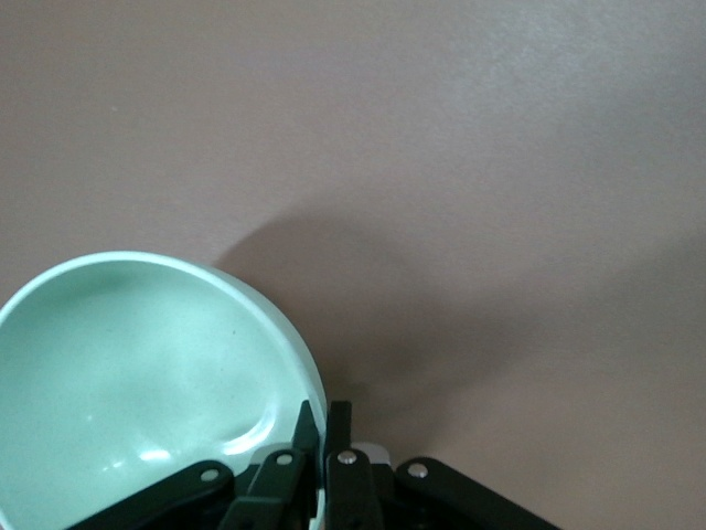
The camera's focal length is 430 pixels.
(1) Depth to the spot at pixel 605,278, please. (Unit: cm)
Solution: 18.1 centimetres
(2) 9 centimetres — is the spot at pixel 330,438 closer than that to the camera? Return a boolean.
Solution: false
(3) Check: the spot at pixel 91,391 nearer than 8 centimetres to camera? Return a boolean.
Solution: false
(4) what is distance of the spot at pixel 191,379 to the camera
(Unit: cm)
Solution: 18.6 centimetres
(5) Camera distance of the spot at pixel 448,220? (Unit: cm)
Solution: 19.0 centimetres
(6) Checking: how far is the spot at pixel 30,207 from my camera right now? (Unit: cm)
Solution: 22.7 centimetres
(7) Range to the spot at pixel 563,473? (Unit: cm)
Solution: 19.3 centimetres
